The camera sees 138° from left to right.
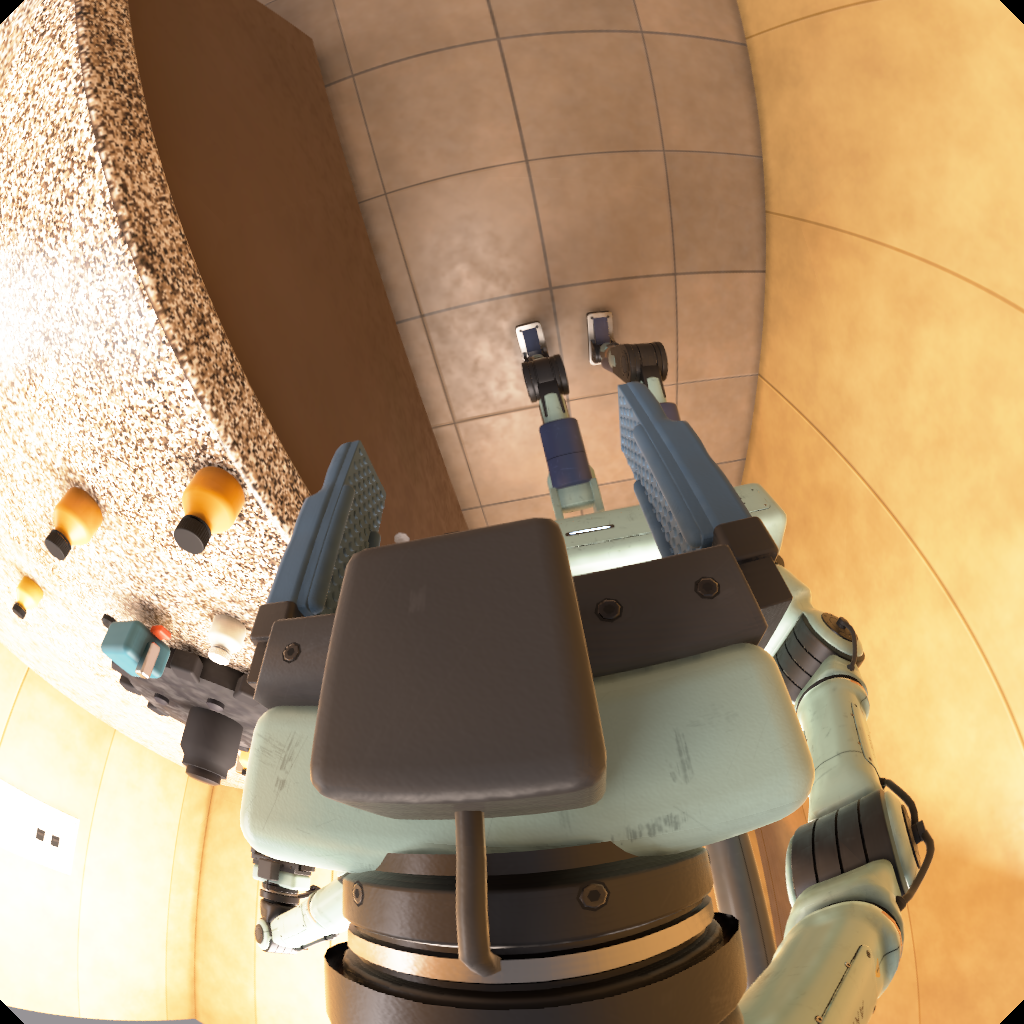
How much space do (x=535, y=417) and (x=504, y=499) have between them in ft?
1.144

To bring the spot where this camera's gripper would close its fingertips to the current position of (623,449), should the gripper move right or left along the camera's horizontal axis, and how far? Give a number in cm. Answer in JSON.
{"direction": "right", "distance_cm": 4.9}

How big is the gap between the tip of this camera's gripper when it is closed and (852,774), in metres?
0.349

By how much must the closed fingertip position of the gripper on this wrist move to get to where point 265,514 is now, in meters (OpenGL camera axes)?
(-0.234, -0.029, -0.213)

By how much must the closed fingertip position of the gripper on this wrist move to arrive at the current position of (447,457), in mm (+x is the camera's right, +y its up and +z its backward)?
(-207, 154, -1239)

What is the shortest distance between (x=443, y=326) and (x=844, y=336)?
1051 millimetres

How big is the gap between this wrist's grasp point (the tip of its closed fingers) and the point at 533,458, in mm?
1274

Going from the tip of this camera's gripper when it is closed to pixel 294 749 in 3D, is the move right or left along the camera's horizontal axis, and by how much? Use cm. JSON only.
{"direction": "left", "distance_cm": 3.0}

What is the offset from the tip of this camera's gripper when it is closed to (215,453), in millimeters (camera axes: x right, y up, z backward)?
(-259, 26, -161)

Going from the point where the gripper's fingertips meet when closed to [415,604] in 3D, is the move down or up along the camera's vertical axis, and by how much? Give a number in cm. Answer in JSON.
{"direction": "down", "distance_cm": 3.7}

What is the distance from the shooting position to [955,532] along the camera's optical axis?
0.502 meters

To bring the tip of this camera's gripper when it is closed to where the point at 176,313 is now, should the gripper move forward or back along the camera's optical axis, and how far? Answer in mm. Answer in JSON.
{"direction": "forward", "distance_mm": 88}

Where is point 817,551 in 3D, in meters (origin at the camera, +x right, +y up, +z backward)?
(0.921, -0.119, -1.053)

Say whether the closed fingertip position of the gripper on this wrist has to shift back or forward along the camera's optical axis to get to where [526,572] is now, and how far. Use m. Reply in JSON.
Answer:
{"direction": "back", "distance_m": 0.106}

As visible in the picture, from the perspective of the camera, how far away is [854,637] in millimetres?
367

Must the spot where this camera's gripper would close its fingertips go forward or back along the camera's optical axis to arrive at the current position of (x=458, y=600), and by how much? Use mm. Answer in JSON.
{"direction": "back", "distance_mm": 107}

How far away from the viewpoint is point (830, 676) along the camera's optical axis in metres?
0.341

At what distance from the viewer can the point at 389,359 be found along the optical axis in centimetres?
93.4

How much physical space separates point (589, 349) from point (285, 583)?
3.868 feet

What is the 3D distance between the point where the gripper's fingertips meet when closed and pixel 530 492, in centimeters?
136.4
